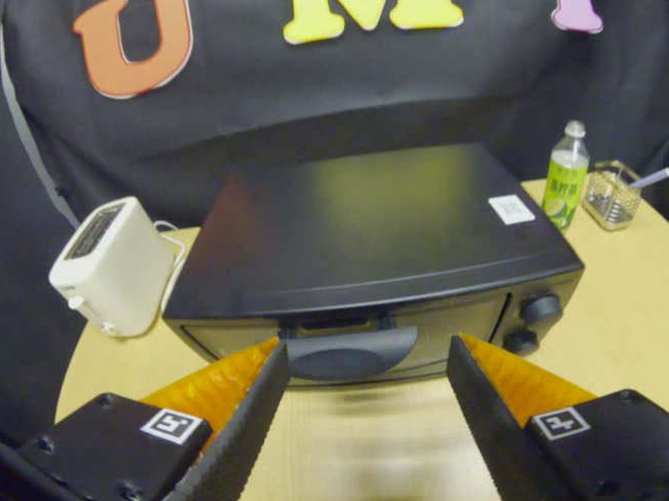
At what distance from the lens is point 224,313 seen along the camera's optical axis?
209 mm

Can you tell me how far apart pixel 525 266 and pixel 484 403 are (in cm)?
13.3

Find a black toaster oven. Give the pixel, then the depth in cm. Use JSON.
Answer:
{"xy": [381, 253], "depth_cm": 22.7}

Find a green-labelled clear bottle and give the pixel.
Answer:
(566, 175)

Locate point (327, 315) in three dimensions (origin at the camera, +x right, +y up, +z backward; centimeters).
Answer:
(-0.5, -4.8, -20.3)

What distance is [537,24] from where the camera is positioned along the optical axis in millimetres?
390

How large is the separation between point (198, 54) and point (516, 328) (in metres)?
0.664

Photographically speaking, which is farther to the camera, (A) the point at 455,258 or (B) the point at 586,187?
(B) the point at 586,187

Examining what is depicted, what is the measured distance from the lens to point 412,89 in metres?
0.512

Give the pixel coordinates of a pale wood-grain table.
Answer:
[655, 324]

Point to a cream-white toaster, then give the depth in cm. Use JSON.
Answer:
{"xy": [112, 265], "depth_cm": 37.2}

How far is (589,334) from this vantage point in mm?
290

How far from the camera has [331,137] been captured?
57.1 cm

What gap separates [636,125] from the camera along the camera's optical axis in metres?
0.511

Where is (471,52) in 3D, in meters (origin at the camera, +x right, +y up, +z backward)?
(0.246, 0.417, -0.455)

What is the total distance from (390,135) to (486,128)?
7.98 inches

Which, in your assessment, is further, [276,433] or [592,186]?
[592,186]

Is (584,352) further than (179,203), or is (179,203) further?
(179,203)

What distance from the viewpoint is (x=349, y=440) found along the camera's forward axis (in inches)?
10.62

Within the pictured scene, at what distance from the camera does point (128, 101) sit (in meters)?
0.492

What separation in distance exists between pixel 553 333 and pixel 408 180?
0.270 meters
